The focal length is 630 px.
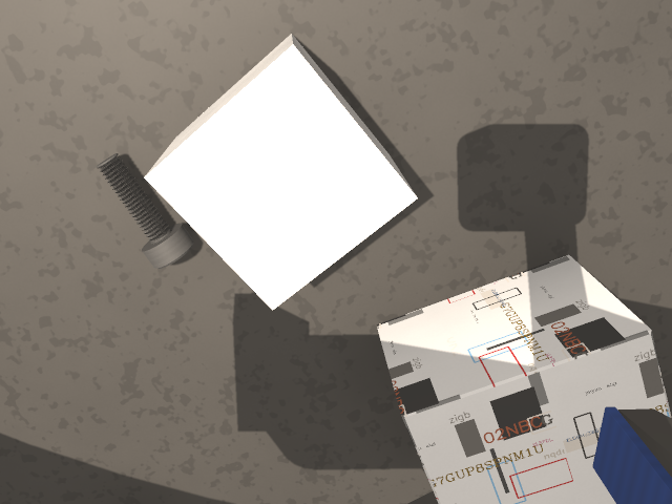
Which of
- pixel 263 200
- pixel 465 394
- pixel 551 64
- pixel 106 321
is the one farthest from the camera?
pixel 106 321

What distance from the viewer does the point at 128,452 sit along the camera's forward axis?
29.5cm

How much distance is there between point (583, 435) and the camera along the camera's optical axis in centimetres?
22.6

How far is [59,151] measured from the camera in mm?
240

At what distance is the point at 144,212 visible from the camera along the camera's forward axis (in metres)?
0.24

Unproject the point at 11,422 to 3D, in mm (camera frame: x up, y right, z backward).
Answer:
(-79, -151, -285)

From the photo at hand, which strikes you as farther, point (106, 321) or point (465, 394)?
point (106, 321)

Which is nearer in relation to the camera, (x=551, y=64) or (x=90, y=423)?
(x=551, y=64)

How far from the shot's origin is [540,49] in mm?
240

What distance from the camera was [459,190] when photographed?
259mm

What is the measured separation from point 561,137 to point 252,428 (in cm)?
18.5

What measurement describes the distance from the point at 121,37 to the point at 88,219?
73 mm

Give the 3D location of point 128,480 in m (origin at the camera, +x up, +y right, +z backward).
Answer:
(-0.111, -0.101, -0.302)

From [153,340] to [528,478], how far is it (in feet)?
0.53

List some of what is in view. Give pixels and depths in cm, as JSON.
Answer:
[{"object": "bolt", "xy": [148, 216], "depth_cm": 23.9}, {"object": "box", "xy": [520, 384], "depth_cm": 21.6}, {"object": "cube", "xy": [280, 175], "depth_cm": 19.0}]

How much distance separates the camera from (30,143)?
9.39 inches

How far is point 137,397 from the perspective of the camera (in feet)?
0.93

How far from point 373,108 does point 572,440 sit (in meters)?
0.14
